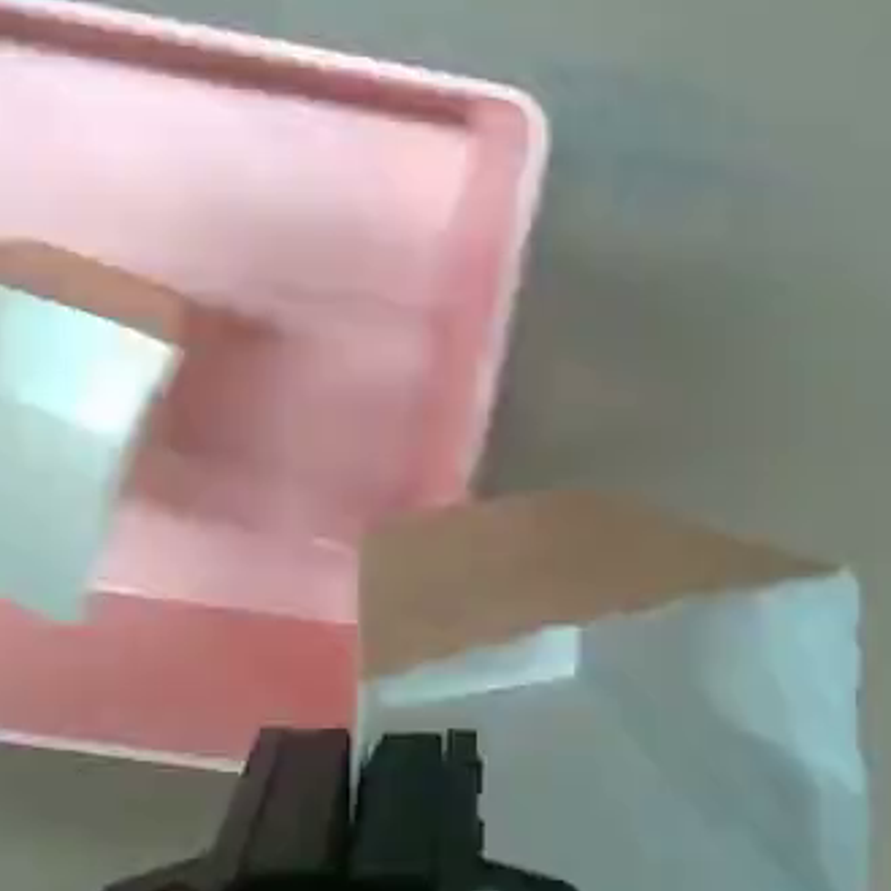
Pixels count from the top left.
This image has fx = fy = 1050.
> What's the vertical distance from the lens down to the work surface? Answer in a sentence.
The lens's height over the work surface is 41.4 cm.
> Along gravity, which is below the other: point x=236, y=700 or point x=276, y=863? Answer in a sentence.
Of point x=236, y=700 and point x=276, y=863, point x=236, y=700 is lower.
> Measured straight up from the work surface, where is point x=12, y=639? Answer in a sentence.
Measured up from the work surface, point x=12, y=639 is at 4.5 cm.
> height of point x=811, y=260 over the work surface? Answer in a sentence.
Relative to the work surface, the height of point x=811, y=260 is 0.0 cm.
